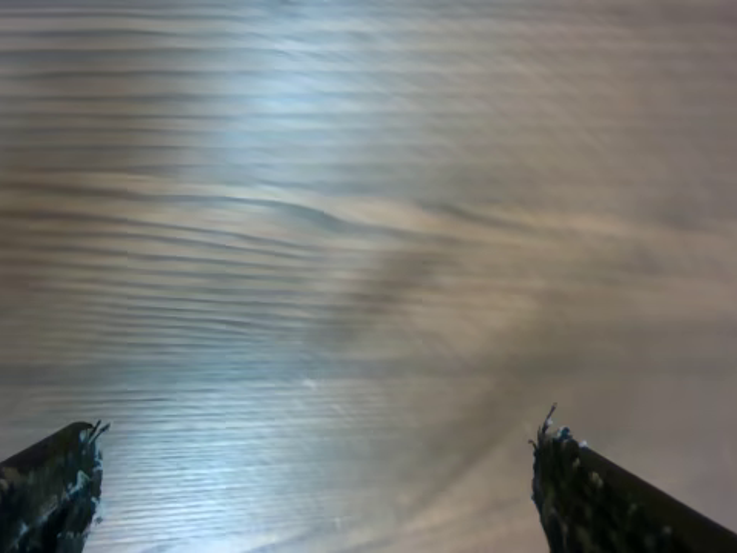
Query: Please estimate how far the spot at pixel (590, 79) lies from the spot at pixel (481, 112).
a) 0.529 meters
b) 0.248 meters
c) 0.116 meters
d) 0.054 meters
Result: d
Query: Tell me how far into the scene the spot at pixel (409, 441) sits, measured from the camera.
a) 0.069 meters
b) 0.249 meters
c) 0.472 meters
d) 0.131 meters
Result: b
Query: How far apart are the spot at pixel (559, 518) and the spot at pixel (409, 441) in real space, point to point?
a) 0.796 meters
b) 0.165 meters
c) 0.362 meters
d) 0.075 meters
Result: b
